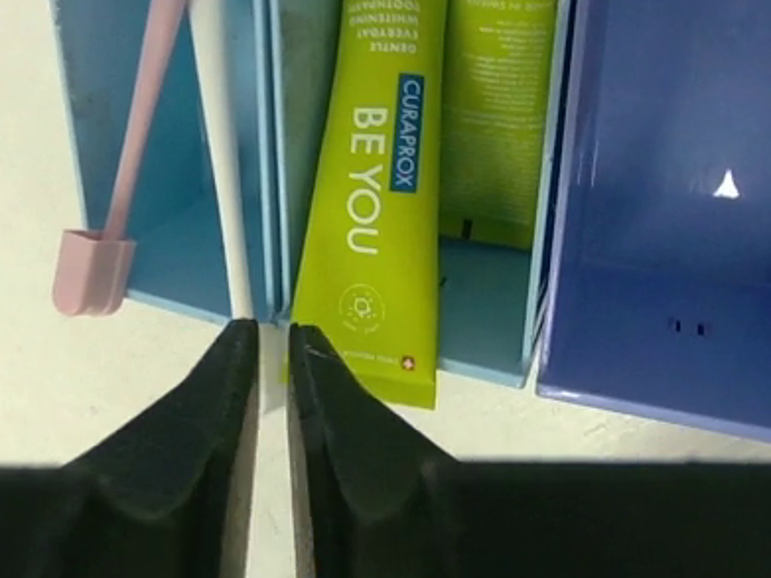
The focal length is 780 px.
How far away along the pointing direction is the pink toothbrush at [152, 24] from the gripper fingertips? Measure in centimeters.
about 12.8 cm
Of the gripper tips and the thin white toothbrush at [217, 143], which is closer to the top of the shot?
the thin white toothbrush at [217, 143]
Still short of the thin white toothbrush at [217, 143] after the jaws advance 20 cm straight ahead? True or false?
false
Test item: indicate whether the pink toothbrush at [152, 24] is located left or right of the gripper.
left
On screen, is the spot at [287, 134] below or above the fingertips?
above
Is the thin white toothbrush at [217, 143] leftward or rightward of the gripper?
left
